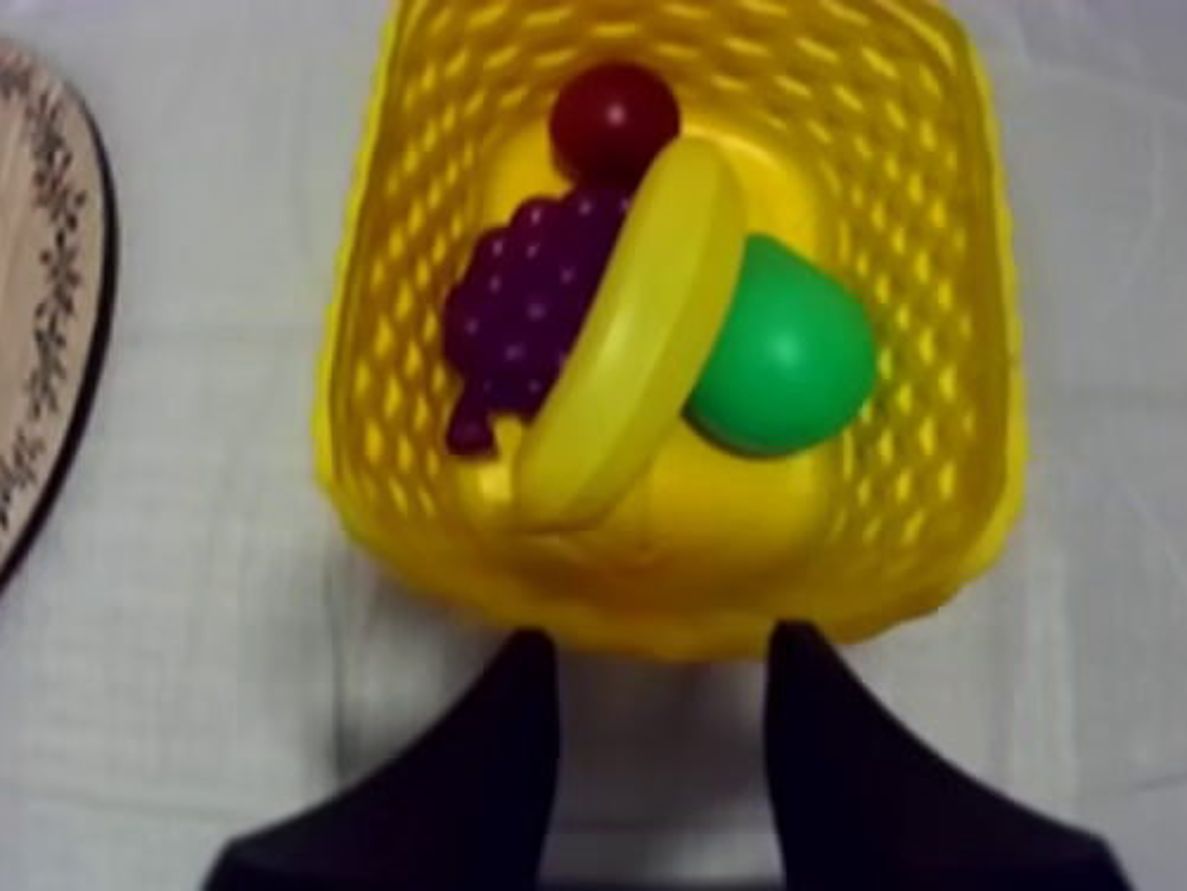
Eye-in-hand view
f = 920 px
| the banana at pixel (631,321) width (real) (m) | 0.035 |
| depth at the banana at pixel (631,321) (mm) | 254 |
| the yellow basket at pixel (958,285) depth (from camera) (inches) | 10.7 |
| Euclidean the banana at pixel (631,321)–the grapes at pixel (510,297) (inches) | 1.8 |
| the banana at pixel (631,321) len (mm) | 124 |
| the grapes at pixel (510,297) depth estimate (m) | 0.276 |
